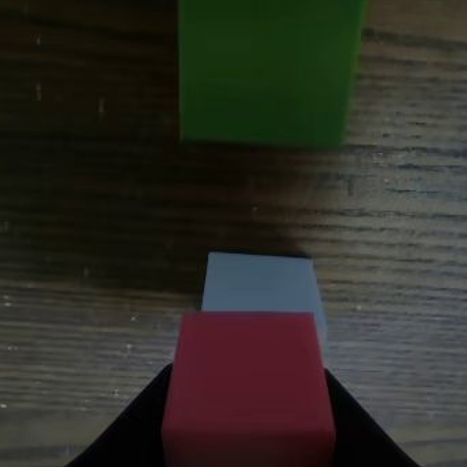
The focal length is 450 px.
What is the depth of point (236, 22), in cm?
6.1
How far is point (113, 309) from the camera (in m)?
0.12
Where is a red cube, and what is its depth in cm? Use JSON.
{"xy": [248, 418], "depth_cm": 6.7}
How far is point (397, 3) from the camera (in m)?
0.08
